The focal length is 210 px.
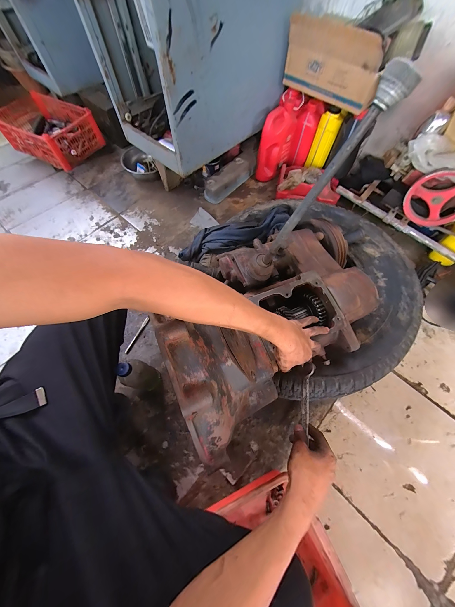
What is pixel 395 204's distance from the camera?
872 mm

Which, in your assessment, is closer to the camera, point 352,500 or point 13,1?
point 352,500

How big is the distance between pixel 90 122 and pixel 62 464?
1361mm

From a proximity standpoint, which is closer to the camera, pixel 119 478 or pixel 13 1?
pixel 119 478

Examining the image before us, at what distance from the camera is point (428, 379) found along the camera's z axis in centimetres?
70.9

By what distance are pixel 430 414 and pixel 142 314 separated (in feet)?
3.284

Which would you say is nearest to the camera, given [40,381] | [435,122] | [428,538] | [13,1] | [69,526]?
[69,526]

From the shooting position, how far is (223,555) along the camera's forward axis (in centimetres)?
27.7

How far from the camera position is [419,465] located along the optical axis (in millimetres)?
599

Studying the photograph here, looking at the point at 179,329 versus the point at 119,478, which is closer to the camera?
the point at 179,329

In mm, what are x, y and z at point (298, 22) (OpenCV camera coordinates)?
(242, -966, 731)

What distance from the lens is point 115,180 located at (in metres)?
1.138

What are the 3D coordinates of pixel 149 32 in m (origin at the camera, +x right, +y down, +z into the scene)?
(-0.283, -0.979, 0.770)

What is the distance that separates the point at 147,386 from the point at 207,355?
1.461 feet

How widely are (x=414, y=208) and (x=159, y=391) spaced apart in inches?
44.81

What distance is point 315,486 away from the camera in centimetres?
29.9

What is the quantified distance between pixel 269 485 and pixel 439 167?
3.593 feet

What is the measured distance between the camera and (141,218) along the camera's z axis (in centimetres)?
100.7

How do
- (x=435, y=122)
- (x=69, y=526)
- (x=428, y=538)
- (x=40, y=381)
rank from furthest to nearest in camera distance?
(x=435, y=122) → (x=428, y=538) → (x=40, y=381) → (x=69, y=526)

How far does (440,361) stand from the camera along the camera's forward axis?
2.424ft

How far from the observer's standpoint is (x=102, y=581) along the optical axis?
27.8 cm

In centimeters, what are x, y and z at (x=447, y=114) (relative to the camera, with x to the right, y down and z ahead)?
(72.3, -61.9, 69.9)

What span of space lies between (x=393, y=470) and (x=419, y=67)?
1.414 meters
